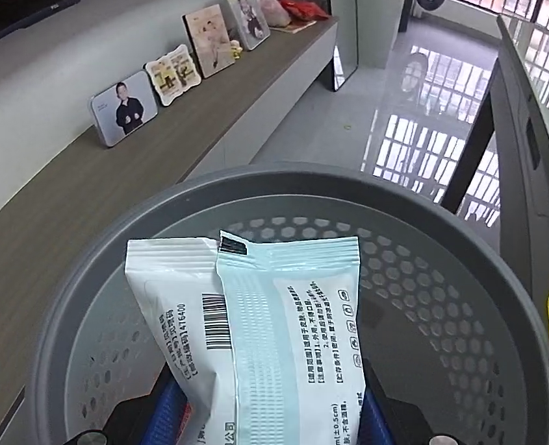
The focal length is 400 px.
What's the depth of the spot at pixel (12, 294) in this frame?
(a) 83 centimeters
(b) 52 centimeters
Answer:
b
Identify the one closer to the camera: the spot at pixel (464, 98) or the spot at pixel (169, 170).
(a) the spot at pixel (464, 98)
(b) the spot at pixel (169, 170)
Answer:
b
Guess how far the spot at pixel (127, 314) is from the lens.
(a) 11 centimeters
(b) 22 centimeters
Answer:
b
